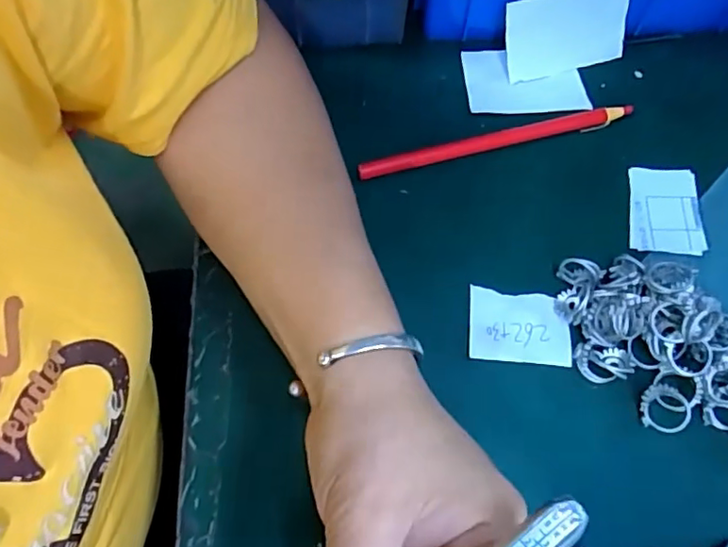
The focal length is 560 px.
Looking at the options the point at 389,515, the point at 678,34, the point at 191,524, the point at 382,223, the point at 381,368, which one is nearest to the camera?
the point at 389,515

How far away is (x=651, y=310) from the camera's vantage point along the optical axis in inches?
10.63

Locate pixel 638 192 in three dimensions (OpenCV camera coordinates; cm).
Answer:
(15.4, -4.5, 31.6)

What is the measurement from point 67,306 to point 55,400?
0.107 ft

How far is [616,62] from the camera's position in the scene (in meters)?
0.35

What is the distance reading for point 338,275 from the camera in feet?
0.74

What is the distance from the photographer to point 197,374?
27.7 centimetres

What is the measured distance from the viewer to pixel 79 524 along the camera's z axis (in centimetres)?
21.3

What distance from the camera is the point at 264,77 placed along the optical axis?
24.6 centimetres

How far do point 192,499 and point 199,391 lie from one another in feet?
0.16

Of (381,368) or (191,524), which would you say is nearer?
(381,368)

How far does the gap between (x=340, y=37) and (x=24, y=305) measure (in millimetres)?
248

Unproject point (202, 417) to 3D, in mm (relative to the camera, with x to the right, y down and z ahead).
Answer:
(-77, 69, 269)

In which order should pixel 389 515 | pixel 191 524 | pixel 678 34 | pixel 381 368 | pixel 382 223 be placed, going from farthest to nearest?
pixel 678 34
pixel 382 223
pixel 191 524
pixel 381 368
pixel 389 515

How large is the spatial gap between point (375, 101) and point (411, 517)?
246mm

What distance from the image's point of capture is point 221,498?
25.6 centimetres

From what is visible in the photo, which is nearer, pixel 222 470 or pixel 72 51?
pixel 72 51

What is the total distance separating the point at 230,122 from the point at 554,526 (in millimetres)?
194

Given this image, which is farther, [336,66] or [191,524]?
[336,66]

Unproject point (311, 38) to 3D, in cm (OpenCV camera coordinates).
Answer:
(-3.2, -14.5, 34.6)

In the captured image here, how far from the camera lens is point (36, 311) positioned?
179mm

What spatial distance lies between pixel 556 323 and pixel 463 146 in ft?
0.36

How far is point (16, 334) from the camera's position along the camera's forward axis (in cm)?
17.3
